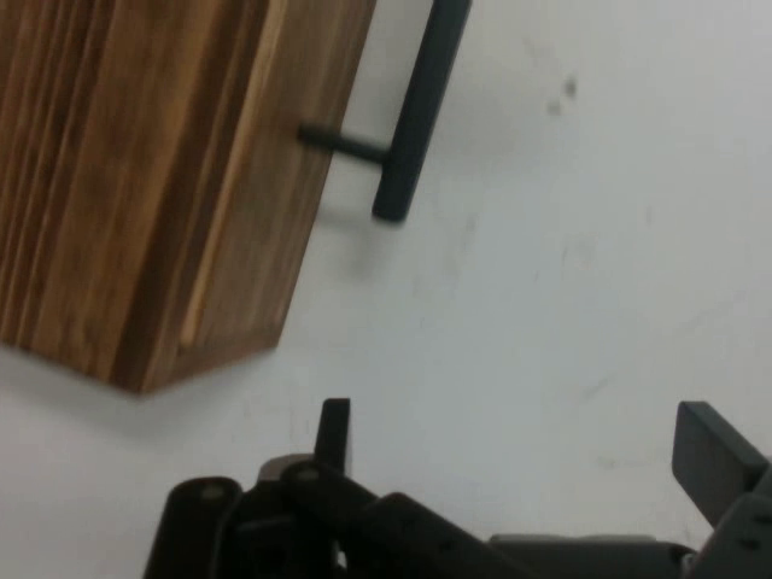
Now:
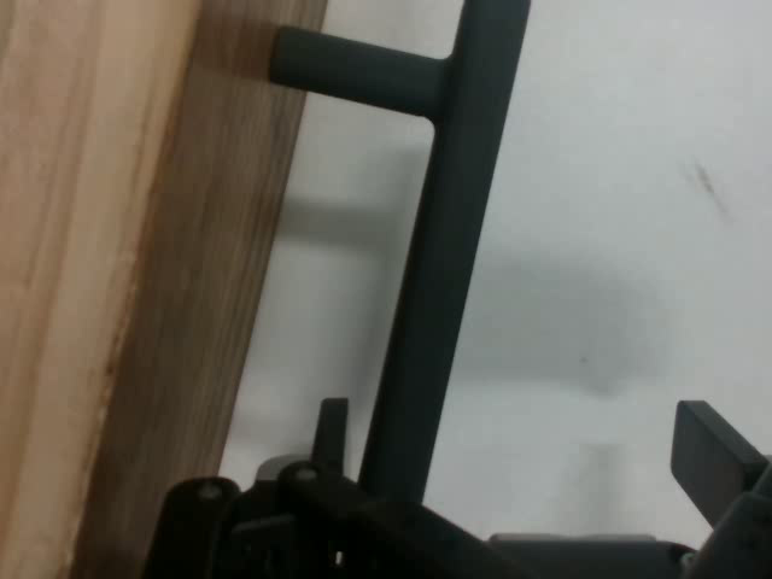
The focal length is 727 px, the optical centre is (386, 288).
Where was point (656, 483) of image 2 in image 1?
out of view
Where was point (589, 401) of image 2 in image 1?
out of view
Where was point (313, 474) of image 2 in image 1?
on the gripper
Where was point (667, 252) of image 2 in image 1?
out of view
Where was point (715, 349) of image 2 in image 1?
out of view
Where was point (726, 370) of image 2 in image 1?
out of view
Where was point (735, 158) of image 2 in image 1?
out of view
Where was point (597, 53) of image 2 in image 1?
out of view
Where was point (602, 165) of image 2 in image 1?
out of view
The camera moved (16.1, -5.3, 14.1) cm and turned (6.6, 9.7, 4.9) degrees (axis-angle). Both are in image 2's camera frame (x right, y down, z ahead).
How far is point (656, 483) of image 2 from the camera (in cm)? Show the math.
Match in image 1: out of view, so can't triangulate
Estimated depth ~ 23.9 cm
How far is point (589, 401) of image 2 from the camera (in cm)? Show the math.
Match in image 1: out of view, so can't triangulate
Estimated depth ~ 24.1 cm
